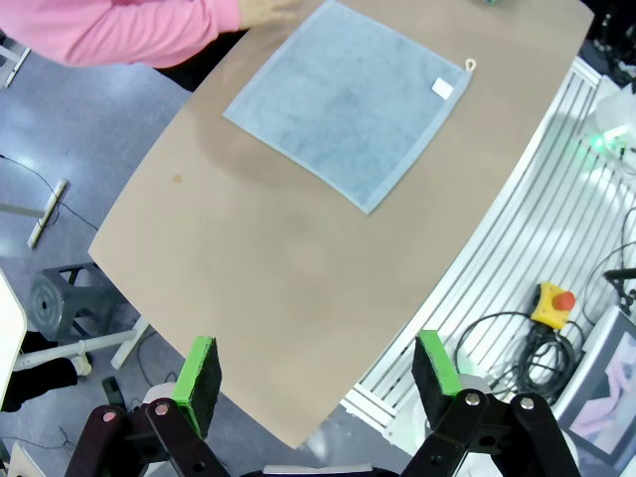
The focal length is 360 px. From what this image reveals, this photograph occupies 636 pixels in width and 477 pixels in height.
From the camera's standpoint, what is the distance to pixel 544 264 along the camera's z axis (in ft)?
2.216

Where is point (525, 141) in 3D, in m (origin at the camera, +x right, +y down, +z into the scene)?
(0.383, -0.190, 0.569)

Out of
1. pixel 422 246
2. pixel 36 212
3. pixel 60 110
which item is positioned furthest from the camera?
pixel 60 110

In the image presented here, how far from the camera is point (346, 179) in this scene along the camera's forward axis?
24.11 inches

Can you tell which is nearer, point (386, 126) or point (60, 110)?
point (386, 126)

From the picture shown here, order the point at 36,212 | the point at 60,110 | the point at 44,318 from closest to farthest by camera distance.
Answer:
the point at 44,318 < the point at 36,212 < the point at 60,110

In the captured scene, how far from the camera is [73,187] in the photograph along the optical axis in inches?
69.02

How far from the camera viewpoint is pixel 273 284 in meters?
0.618

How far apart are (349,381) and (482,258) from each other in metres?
0.371

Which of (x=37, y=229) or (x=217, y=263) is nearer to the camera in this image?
(x=217, y=263)

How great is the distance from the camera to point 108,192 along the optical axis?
5.589 ft

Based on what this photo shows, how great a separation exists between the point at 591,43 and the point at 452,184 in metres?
1.858

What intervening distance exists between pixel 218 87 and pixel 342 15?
29.8 cm

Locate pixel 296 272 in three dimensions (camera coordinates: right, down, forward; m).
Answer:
(-0.035, 0.047, 0.613)

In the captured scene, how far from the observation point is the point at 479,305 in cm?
69.1

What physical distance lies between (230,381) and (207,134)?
469mm

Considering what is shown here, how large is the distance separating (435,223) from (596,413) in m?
0.601

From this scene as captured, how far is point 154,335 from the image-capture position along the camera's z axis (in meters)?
1.587

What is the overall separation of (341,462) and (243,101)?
1.484 m

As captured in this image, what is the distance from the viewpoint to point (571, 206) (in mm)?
673

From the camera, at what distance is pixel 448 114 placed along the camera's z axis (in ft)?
1.950

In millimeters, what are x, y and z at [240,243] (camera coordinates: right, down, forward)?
(-135, -2, 632)

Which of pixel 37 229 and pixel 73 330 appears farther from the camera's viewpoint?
pixel 37 229
